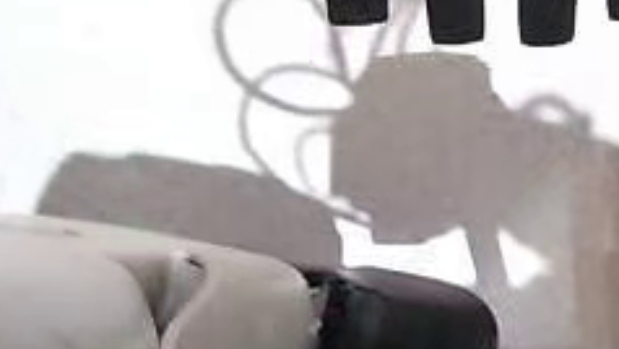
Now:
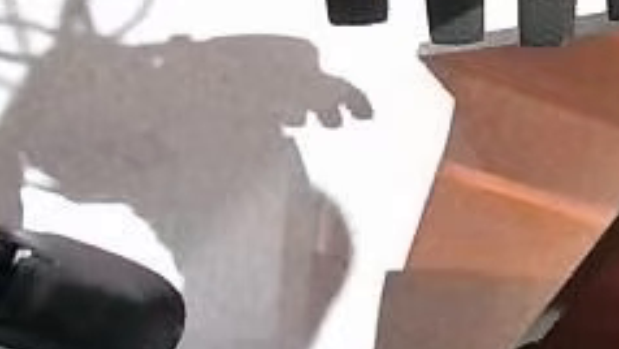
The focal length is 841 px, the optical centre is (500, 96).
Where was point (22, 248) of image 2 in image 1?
[346, 284]
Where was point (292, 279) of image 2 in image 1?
[587, 290]
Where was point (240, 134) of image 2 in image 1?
[518, 148]
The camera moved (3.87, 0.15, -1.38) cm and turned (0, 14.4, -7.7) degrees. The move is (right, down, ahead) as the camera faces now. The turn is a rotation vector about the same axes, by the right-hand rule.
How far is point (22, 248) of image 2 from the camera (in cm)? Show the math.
In image 1: (346, 284)
Lens distortion: small
Without the rotation = (346, 284) rotated by (0, -14.4, 7.7) degrees = (85, 261)
Parallax in x = 85 - 22 = 63 px
Pixels from centre = 85 - 500 = -415 px
Depth = (focal length × move right - pixels from centre × move ahead) / parallax = (841 × 3.87 - (-415) × (-1.38)) / 63 = (3254.67 - 572.7) / 63 = 2681.97 / 63 = 42.6 cm
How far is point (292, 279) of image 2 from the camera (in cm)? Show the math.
In image 1: (587, 290)
Lens distortion: small
Without the rotation = (587, 290) rotated by (0, -14.4, 7.7) degrees = (348, 288)
Parallax in x = 348 - 292 = 56 px
Pixels from centre = 348 - 500 = -152 px
Depth = (focal length × move right - pixels from centre × move ahead) / parallax = (841 × 3.87 - (-152) × (-1.38)) / 56 = (3254.67 - 209.76) / 56 = 3044.91 / 56 = 54.4 cm
